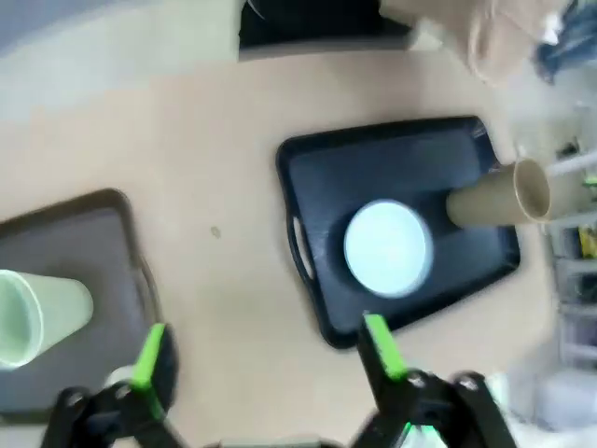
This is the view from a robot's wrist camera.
Query: Report the depth value at the light blue round bowl at (387, 246). Roughly is fine.
Result: About 16in.
Query: Which lies at the greater depth: the black plastic tray at (410, 159) or point (250, 307)?
Result: The black plastic tray at (410, 159).
Query: What is the Euclidean distance between the light blue round bowl at (387, 246) and point (40, 252)? Roughly is fine.
Result: About 18in.
Query: what depth is point (10, 315) at
Roughly is fine.
Result: About 11in.
Query: State how much farther from the camera point (345, 22) is than point (117, 128). Roughly is fine.
Result: About 4in.
Query: Give an estimate of the distance between the black plastic tray at (410, 159) and point (117, 128). Roughly is fine.
Result: About 17in.
